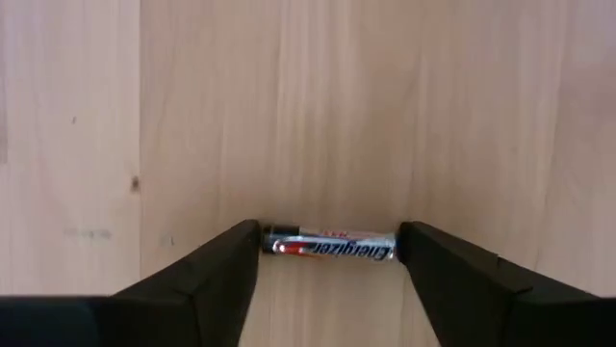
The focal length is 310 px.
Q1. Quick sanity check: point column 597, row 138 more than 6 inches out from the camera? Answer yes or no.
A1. No

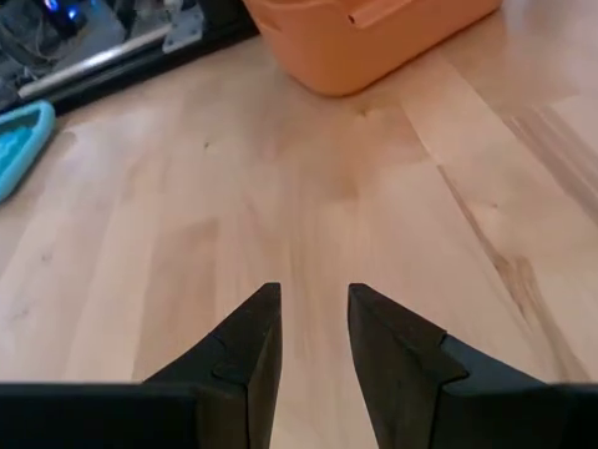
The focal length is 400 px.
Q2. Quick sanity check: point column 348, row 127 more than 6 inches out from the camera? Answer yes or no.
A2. Yes

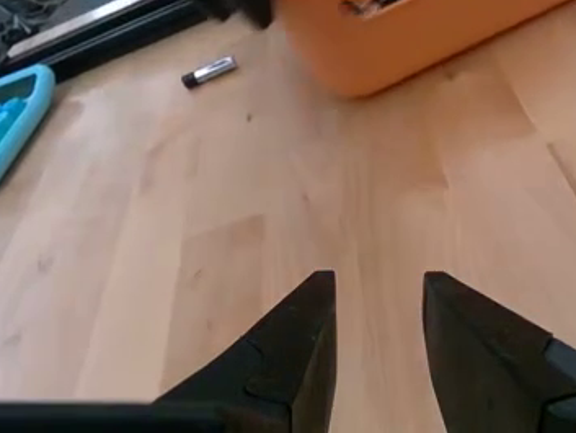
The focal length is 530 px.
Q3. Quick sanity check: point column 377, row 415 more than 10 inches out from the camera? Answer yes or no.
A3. No

